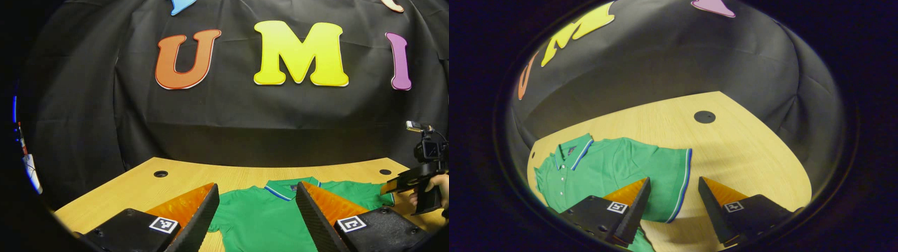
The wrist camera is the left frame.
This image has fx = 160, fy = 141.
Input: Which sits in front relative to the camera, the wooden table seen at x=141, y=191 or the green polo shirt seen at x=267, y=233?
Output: green polo shirt
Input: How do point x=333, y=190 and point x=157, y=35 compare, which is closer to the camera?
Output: point x=333, y=190
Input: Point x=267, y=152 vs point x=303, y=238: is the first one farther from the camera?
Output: Yes.
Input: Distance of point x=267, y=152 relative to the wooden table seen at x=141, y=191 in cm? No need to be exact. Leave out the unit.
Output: 44
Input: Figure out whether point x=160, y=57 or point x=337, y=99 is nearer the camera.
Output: point x=337, y=99
